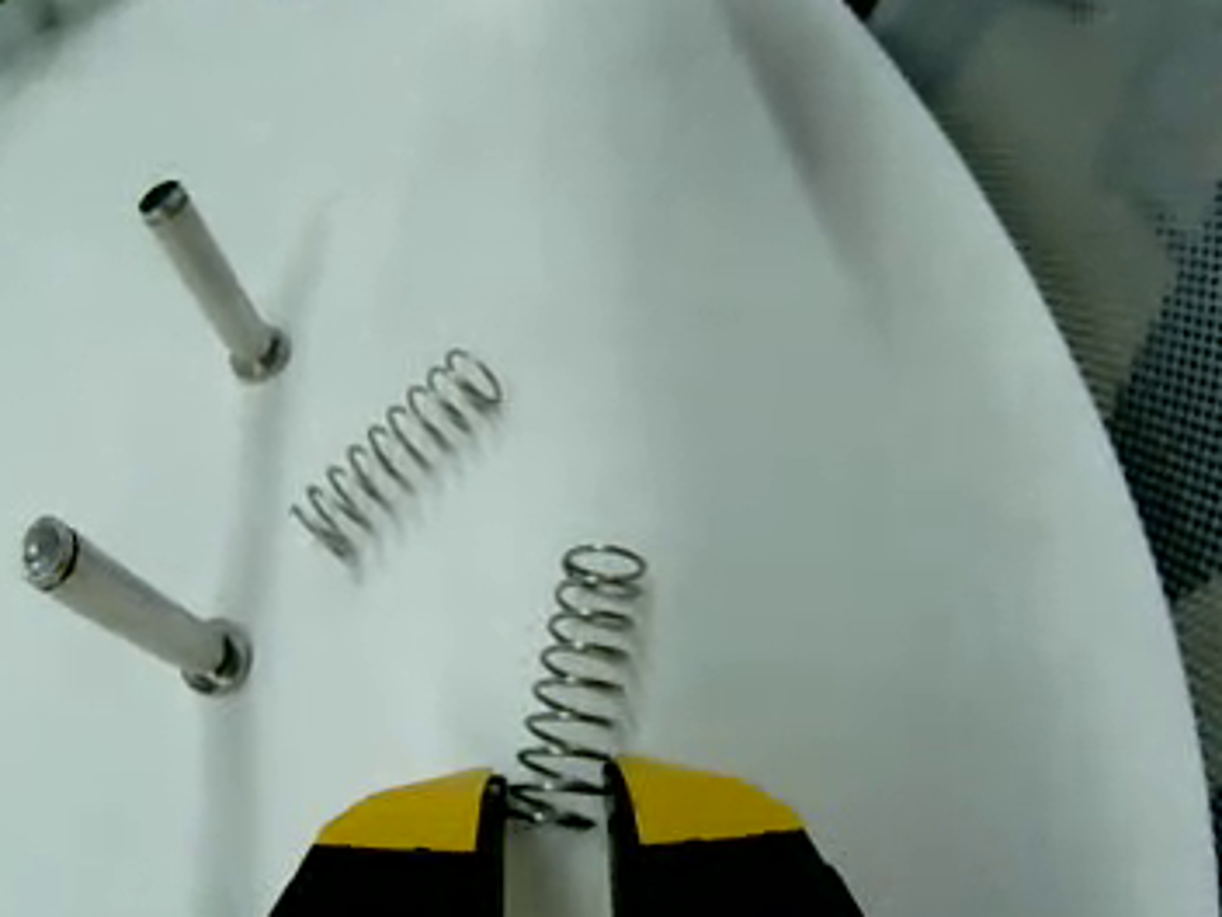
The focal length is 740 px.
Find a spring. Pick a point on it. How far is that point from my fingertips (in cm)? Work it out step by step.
Where the fingertips would meet: pixel (561, 774), depth ≈ 11.6 cm
Spring: pixel (578, 692), depth ≈ 13.3 cm
Forward = object depth − fingertip depth = 13.3 − 11.6 = 1.7 cm
Right of the fingertips ≈ 0.4 cm
Down from the fingertips ≈ -0.9 cm
Straight-line distance = √(forward² + right² + down²) = √(1.7² + 0.4² + (-0.9)²) = 2.0 cm
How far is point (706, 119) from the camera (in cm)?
22.2
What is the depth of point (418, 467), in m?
0.165
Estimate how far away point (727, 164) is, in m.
0.208
